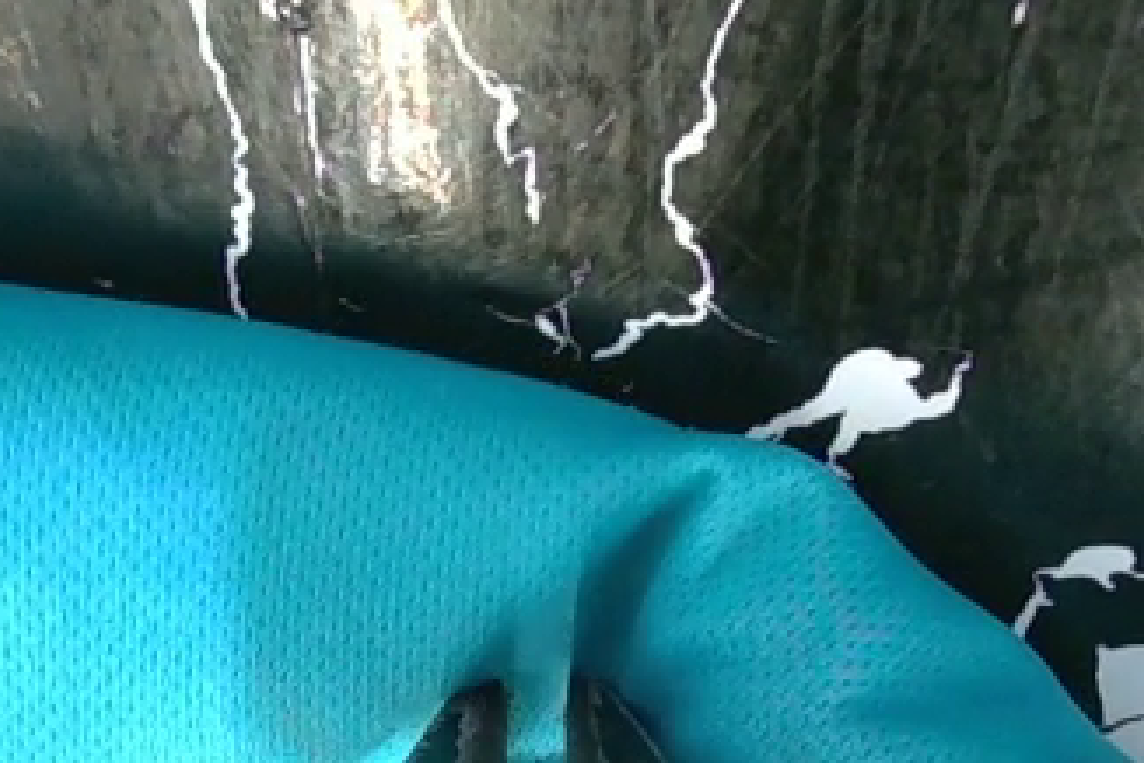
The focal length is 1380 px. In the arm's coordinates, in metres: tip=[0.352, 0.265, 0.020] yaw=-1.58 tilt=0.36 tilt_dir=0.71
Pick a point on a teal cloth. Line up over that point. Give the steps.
Teal cloth: pixel (57, 603)
Spot straight below the gripper: (532, 711)
Offset right in the image ≈ -0.044 m
Offset up in the image ≈ 0.019 m
Image right, in the arm's axes = (cos(yaw), sin(yaw)) = (cos(-1.58), sin(-1.58)) = (-0.009, -1.000)
Image up, in the arm's axes = (-sin(yaw), cos(yaw)) = (1.000, -0.009)
Move = offset right × image right + offset up × image up = -0.044 × (-0.009, -1.000) + 0.019 × (1.000, -0.009) = (0.019, 0.044) m
Goal = tip + move = (0.352, 0.265) + (0.019, 0.044) = (0.371, 0.309) m
Distance to move = √(0.019² + 0.044²) = 0.048 m
Lined up before the move (within 0.02 m)? 0.048 ≥ 0.02, so no
